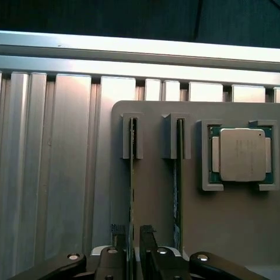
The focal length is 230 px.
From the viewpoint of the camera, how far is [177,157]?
7.00 inches

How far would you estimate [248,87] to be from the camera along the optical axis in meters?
0.220

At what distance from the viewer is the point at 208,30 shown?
1.148m

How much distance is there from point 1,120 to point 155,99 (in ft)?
0.454

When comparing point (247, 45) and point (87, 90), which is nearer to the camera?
point (87, 90)

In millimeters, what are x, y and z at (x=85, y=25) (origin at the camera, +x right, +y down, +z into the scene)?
(-260, -540, 1065)

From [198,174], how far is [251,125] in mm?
63

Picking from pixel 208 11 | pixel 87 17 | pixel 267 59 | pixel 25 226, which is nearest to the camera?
pixel 25 226

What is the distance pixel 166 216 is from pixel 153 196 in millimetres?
20

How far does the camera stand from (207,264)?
0.287ft

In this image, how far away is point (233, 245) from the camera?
0.657 ft

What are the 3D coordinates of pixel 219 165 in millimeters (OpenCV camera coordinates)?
(63, 21, 190)

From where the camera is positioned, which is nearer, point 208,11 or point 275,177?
point 275,177

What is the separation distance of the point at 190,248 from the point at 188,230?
0.051 feet

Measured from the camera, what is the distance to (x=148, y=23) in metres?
1.107

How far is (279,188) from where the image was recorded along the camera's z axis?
20.8 cm

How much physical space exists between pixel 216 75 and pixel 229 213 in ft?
0.405

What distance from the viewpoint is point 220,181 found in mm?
192

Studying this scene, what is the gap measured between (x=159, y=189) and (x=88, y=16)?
1109mm

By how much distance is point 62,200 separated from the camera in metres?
0.194

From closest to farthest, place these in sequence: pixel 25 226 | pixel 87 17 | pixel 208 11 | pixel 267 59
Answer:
1. pixel 25 226
2. pixel 267 59
3. pixel 87 17
4. pixel 208 11

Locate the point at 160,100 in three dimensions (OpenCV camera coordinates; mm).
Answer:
(18, -35, 210)

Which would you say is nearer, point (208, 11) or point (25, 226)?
point (25, 226)
